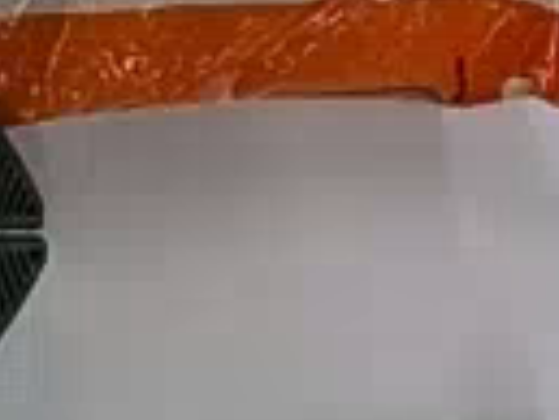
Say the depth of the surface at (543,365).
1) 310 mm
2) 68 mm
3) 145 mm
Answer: 1) 310 mm
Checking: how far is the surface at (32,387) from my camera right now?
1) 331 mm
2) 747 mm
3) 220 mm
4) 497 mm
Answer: 3) 220 mm
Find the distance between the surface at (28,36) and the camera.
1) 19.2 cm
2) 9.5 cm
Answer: 1) 19.2 cm
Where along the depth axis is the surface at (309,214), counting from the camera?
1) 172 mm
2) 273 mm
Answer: 2) 273 mm
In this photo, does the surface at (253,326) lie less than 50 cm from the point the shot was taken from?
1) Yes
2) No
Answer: 1) Yes
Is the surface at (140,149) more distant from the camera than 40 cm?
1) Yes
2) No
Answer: 2) No
